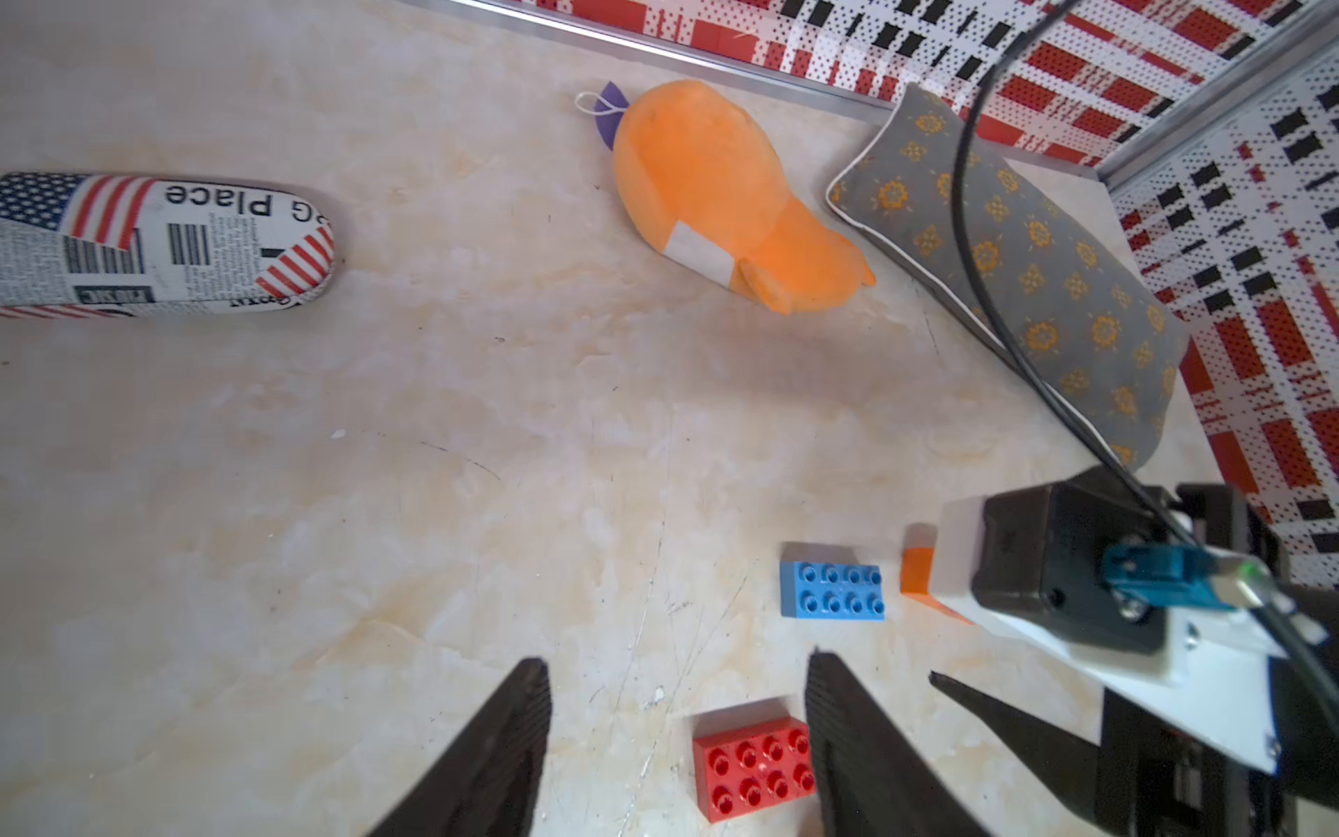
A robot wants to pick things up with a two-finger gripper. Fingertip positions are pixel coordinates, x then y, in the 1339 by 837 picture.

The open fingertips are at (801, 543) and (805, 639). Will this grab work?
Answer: Yes

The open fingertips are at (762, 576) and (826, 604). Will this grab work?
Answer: No

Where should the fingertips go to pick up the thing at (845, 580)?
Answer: [[824, 548], [830, 637]]

